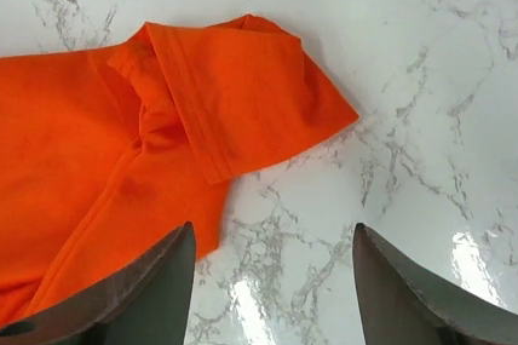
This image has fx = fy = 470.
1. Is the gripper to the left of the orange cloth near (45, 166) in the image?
No.
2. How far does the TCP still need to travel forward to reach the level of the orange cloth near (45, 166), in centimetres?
10.6 cm.
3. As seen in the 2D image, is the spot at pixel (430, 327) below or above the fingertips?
Below.
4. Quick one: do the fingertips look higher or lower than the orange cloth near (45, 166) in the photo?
Lower.
